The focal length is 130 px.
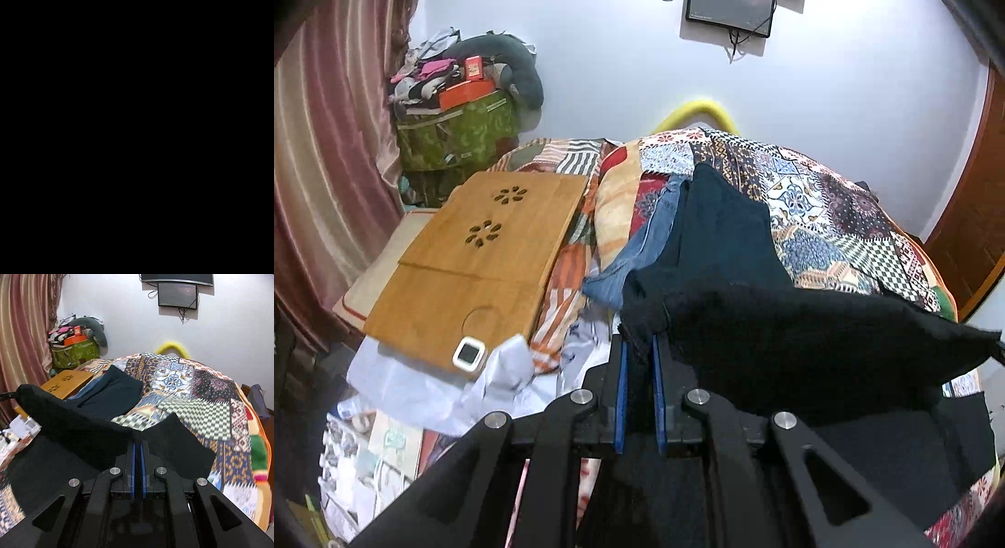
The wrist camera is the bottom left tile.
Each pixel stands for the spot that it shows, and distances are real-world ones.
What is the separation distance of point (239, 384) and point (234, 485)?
1.497 meters

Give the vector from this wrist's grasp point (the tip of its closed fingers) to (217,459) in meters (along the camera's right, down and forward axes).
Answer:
(0.216, 0.087, 0.153)

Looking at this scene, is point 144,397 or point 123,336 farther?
point 123,336

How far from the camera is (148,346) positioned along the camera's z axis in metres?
1.408

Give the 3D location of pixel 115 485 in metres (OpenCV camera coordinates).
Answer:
(-0.012, 0.043, 0.067)

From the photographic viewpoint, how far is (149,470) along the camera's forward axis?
0.080 meters

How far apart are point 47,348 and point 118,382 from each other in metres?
1.625

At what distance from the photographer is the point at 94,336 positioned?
4.659ft

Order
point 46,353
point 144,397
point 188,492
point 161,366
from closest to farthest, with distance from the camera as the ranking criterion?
point 188,492
point 144,397
point 161,366
point 46,353

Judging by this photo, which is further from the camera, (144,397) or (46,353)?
(46,353)

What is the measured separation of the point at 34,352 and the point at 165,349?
1.654m

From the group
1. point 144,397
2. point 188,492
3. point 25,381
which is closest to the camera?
point 188,492

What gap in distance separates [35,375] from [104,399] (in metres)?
1.452

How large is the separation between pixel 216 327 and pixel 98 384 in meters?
1.289

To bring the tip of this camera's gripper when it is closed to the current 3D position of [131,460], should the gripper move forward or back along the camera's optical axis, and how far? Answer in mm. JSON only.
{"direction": "back", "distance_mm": 40}

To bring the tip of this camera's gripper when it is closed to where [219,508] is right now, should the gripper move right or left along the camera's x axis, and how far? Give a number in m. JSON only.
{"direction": "right", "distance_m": 0.044}

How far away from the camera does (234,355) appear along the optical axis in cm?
102.9

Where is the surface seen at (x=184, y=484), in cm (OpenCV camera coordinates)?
(2.9, 4.4, 6.7)

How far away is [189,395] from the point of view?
548mm

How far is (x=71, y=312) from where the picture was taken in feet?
4.506

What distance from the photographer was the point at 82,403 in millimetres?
485

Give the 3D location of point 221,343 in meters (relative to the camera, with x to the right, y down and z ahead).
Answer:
(0.888, -0.715, 1.025)

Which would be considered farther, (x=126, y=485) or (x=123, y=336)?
(x=123, y=336)

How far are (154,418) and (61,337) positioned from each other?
5.180ft

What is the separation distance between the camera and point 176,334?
3.884 ft

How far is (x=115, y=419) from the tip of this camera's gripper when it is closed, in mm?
260

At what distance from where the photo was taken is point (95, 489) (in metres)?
0.059
